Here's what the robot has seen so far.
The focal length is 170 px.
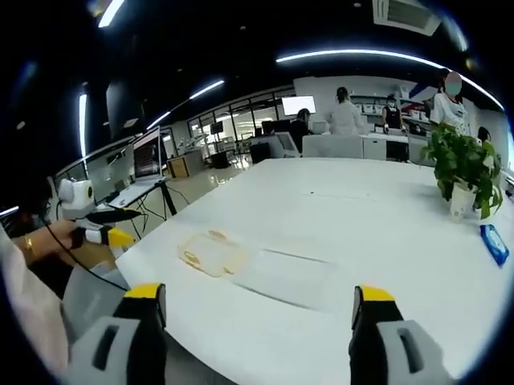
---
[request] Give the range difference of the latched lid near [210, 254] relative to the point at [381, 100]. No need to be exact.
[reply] -2578 mm
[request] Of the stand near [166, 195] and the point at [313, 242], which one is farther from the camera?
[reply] the stand near [166, 195]
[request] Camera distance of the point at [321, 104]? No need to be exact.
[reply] 3881 mm
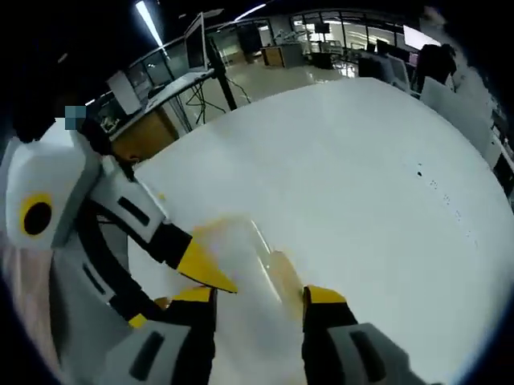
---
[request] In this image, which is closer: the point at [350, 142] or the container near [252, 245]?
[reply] the container near [252, 245]
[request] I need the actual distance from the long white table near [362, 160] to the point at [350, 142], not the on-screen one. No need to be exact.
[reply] 57 mm
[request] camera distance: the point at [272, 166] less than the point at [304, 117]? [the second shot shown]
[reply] yes
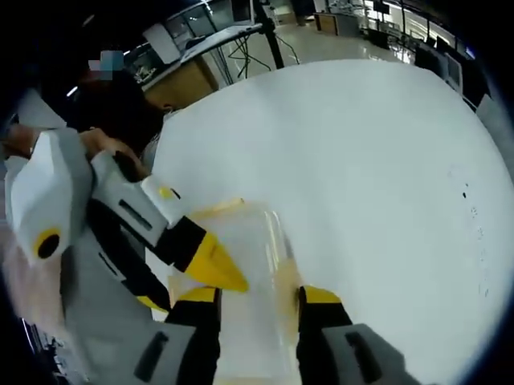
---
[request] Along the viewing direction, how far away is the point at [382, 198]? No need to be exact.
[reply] 175 mm
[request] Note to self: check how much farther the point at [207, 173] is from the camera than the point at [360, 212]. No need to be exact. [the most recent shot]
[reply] 92 mm
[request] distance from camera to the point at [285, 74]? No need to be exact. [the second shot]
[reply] 2549 mm
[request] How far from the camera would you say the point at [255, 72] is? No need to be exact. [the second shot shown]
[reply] 3046 mm
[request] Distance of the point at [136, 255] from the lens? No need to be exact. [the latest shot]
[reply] 118 mm
